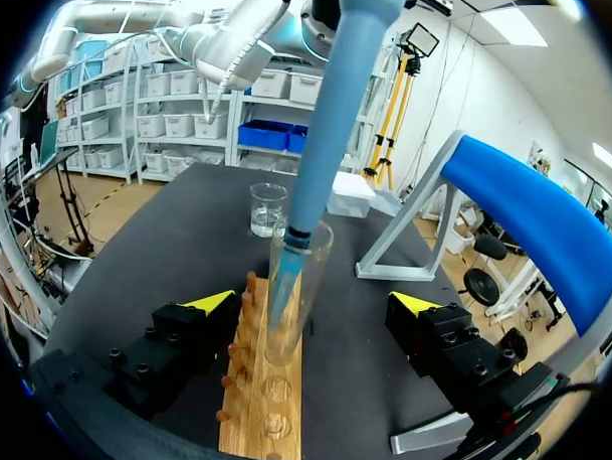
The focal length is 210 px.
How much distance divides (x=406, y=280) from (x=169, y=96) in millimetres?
2171

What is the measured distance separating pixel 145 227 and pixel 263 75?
1482 millimetres

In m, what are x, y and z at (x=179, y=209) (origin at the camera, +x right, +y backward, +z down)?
(-0.278, -0.404, -0.041)

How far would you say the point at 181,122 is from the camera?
151.4 cm

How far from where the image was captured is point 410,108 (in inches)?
73.12

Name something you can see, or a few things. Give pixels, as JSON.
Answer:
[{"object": "glass beaker", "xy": [267, 208]}, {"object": "wooden rack", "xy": [263, 408]}, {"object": "clear test tube", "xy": [293, 298]}]

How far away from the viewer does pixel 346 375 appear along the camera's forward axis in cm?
20.4

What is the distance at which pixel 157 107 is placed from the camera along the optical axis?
1.725m

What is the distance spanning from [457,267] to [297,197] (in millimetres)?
2220

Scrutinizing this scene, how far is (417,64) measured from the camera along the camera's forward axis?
3.860 ft

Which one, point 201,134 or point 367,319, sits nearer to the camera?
point 367,319

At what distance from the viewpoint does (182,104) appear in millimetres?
1749

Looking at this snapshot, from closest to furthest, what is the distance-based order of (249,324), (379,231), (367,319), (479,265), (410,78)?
(249,324), (367,319), (379,231), (410,78), (479,265)

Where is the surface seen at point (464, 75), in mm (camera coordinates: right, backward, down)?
(1941, -1509, -1868)

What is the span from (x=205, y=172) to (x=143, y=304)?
0.461 m

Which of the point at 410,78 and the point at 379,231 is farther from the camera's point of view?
the point at 410,78

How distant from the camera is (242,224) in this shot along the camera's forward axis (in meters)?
0.407

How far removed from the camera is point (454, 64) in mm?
1441
